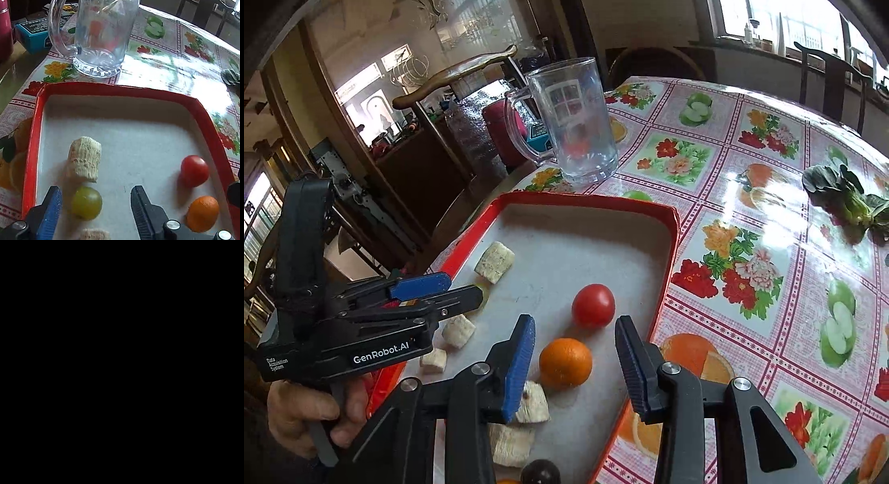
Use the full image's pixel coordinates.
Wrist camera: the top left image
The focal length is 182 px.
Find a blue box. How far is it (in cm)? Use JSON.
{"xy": [33, 33], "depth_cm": 25.2}
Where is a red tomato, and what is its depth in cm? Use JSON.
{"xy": [194, 171], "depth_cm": 15.9}
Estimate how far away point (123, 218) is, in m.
0.15
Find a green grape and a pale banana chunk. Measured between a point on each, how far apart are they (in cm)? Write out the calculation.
Green grape: pixel (86, 203), depth ≈ 13.3 cm
Pale banana chunk: pixel (83, 160), depth ≈ 14.8 cm
Gap across the image ≈ 3.2 cm
Depth gap = 14.8 - 13.3 = 1.5 cm
Total distance = √(gap across the image² + depth gap²) = √(3.2² + 1.5²) = 3.5 cm
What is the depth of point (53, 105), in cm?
19.5
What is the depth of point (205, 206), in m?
0.13
